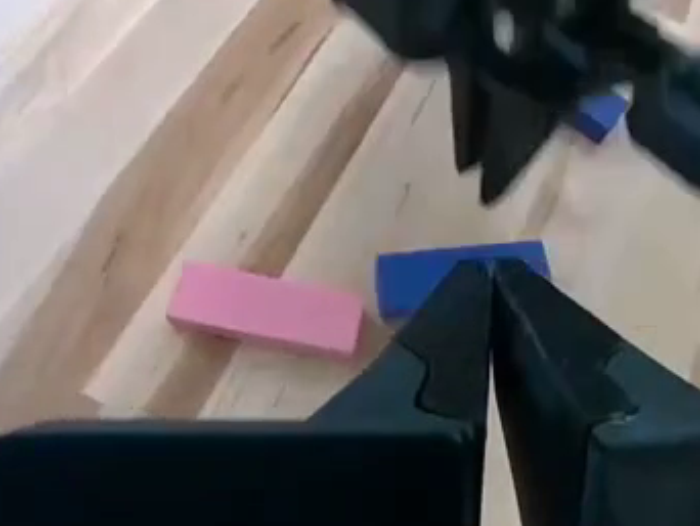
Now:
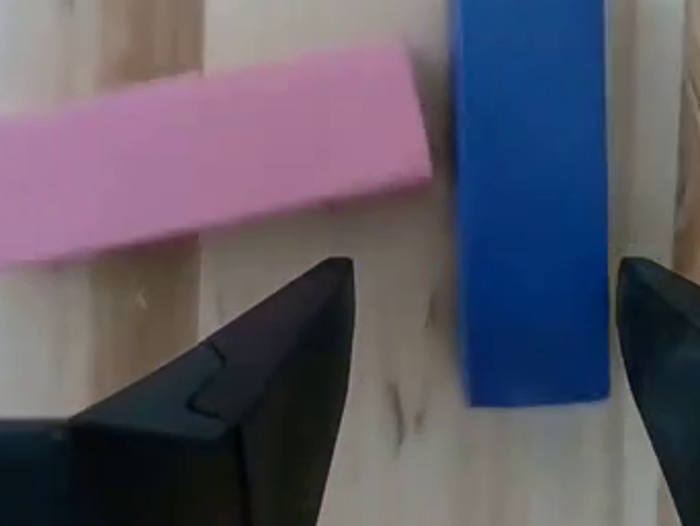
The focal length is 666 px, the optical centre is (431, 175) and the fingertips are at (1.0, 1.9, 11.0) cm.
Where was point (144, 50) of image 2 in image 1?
[261, 263]
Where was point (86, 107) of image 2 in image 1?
[231, 274]
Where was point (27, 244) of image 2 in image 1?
[187, 310]
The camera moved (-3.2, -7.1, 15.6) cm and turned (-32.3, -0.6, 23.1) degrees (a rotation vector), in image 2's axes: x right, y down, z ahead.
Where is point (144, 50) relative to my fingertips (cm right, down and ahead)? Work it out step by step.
Match in image 1: (261, 263)
Lens distortion: small
Without the rotation = (261, 263) rotated by (32.3, 0.6, -23.1) degrees = (230, -54)
Disparity in y = -54 - 50 = -104 px
Pixels from centre = -54 - 175 = -229 px
Depth = (focal length * move down - pixels from centre * move ahead) / disparity = (666 * (-7.1) - (-229) * 15.6) / (-104) = (-4728.6 - (-3572.4)) / (-104) = -1156.2 / (-104) = 11.1 cm
Right of the camera = (x - centre x) * depth / focal length = (144 - 431) * 11.1 / 666 = -4.8 cm
Down from the camera = (y - centre y) * depth / focal length = (50 - 175) * 11.1 / 666 = -2.1 cm
From the fingertips = (right, down, depth) - fingertips = (-4.8, -2.1, 11.1) - (1.0, 1.9, 11.0) = (-5.8, -4.0, 0.1) cm
Between the fingers? no
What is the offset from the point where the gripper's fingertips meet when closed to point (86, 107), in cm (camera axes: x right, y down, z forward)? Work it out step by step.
Match in image 1: (231, 274)
Lens distortion: small
Without the rotation = (231, 274) rotated by (32.3, 0.6, -23.1) degrees = (209, -31)
Disparity in y = -31 - 107 = -138 px
Pixels from centre = -31 - 175 = -206 px
Depth = (focal length * move down - pixels from centre * move ahead) / disparity = (666 * (-7.1) - (-206) * 15.6) / (-138) = (-4728.6 - (-3213.6)) / (-138) = -1515 / (-138) = 11.0 cm
Right of the camera = (x - centre x) * depth / focal length = (86 - 431) * 11.0 / 666 = -5.7 cm
Down from the camera = (y - centre y) * depth / focal length = (107 - 175) * 11.0 / 666 = -1.1 cm
From the fingertips = (right, down, depth) - fingertips = (-5.7, -1.1, 11.0) - (1.0, 1.9, 11.0) = (-6.7, -3.0, 0.0) cm
Between the fingers? no
